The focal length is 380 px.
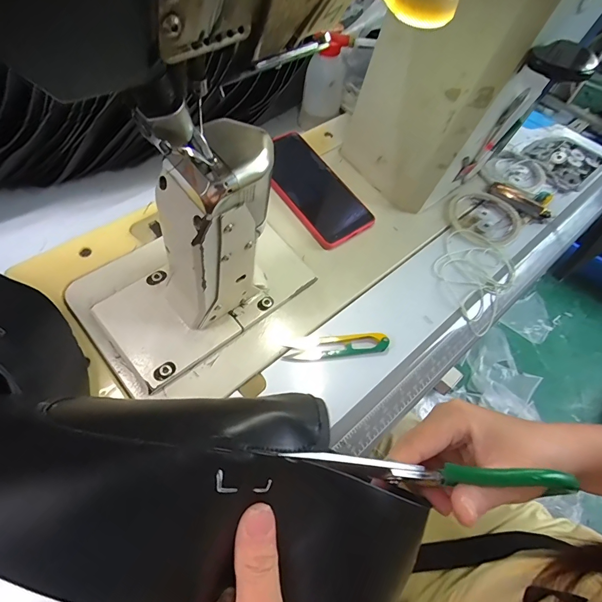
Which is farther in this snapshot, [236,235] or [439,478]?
[236,235]

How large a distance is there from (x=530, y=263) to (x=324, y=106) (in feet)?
1.128

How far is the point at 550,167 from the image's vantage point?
1.806 ft

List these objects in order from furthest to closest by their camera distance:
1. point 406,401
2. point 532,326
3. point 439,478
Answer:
point 532,326
point 406,401
point 439,478

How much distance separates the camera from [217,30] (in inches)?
5.79

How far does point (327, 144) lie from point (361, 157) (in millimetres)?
58

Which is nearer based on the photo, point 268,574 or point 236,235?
point 268,574

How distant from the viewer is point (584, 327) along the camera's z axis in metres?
1.334

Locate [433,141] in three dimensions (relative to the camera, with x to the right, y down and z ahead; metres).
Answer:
(0.136, -0.163, 0.390)

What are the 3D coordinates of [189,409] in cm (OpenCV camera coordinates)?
(-5.9, 5.7, 20.0)

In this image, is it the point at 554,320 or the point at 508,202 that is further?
the point at 554,320

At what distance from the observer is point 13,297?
0.990 feet

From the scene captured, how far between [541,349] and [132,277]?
1352 millimetres

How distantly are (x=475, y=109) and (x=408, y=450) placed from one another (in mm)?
306

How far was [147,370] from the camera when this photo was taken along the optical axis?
0.329 metres

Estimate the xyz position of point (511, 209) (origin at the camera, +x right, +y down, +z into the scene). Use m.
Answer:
(0.274, -0.119, 0.494)

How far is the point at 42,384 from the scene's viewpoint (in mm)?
257

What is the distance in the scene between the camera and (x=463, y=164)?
0.434 metres

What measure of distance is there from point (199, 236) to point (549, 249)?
1.502 feet

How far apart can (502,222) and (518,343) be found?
0.957 metres

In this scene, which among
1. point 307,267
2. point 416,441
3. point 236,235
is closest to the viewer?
point 416,441

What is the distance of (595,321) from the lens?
1348 mm

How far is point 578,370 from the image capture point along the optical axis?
124.4 cm
